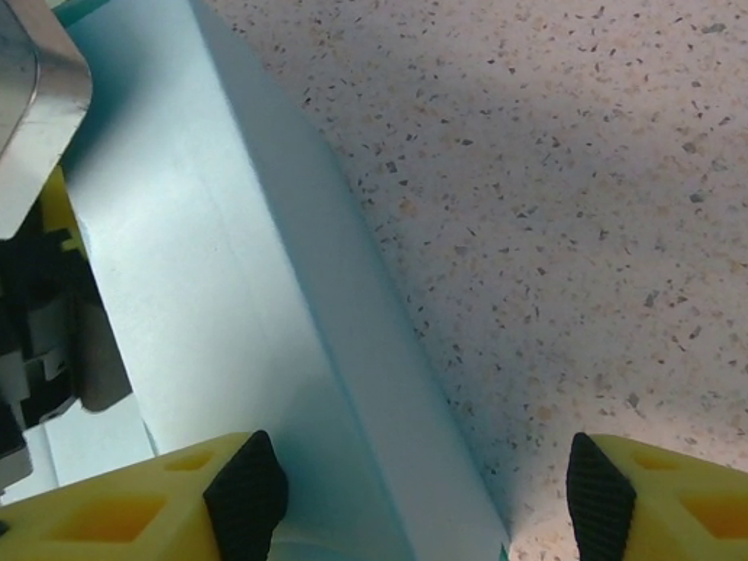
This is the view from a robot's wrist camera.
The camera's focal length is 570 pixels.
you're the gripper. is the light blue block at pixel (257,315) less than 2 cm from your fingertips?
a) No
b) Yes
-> a
